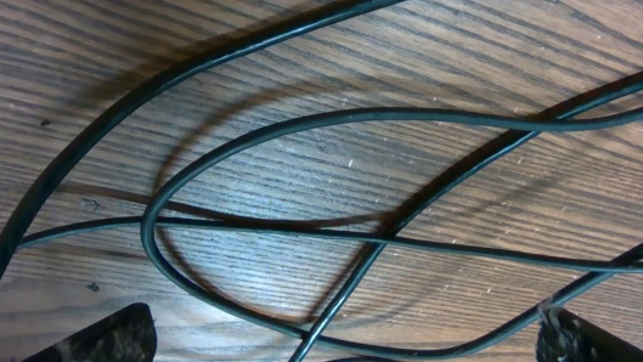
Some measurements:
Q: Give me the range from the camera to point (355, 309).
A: 18.0 centimeters
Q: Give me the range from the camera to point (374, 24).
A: 11.7 centimeters
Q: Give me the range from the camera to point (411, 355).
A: 19.9 centimeters
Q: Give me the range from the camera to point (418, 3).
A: 11.5 centimeters
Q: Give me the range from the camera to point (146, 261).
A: 15.8 centimeters
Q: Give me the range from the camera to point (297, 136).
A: 13.4 centimeters
